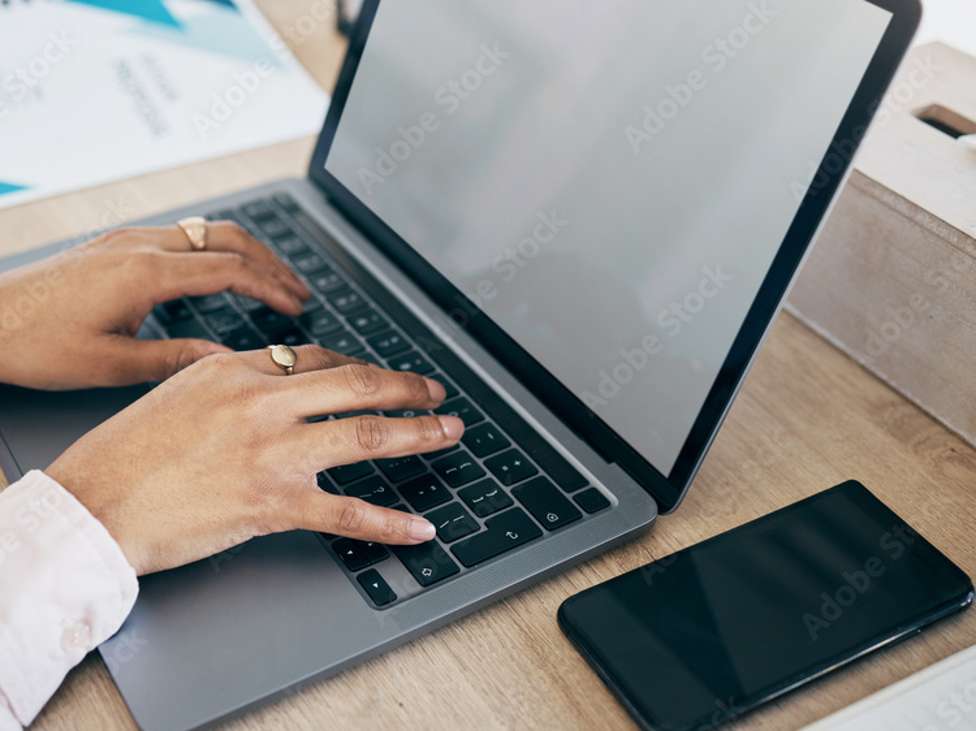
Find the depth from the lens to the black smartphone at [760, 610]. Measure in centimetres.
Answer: 47.1 cm from the camera.
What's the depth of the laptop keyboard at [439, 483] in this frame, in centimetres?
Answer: 50.8 cm.
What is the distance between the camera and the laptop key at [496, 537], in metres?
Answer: The camera is 0.490 m from the laptop key at [496, 537].
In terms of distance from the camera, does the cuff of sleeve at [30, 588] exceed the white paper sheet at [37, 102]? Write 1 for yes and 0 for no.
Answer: 0
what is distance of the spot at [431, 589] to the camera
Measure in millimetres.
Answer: Its depth is about 473 mm.
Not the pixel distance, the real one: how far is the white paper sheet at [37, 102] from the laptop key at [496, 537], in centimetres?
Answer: Just about 42.7 cm.
